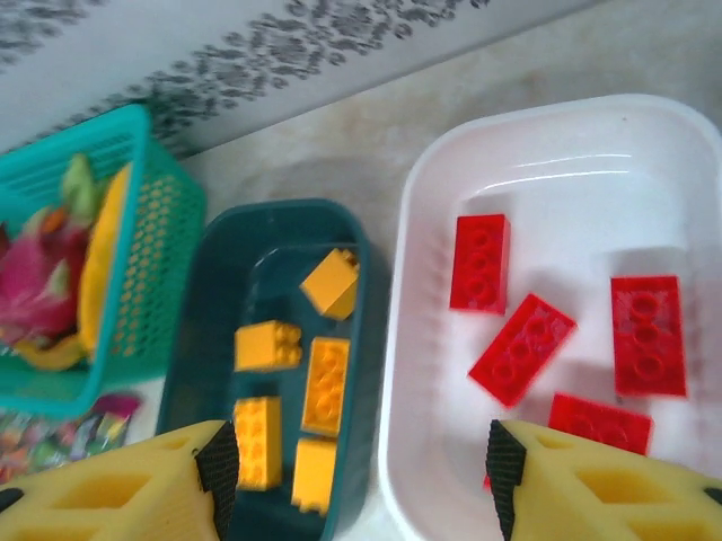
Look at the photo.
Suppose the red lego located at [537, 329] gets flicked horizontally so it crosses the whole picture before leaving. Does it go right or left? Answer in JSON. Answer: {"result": "left"}
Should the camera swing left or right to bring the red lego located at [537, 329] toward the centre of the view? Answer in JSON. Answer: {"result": "right"}
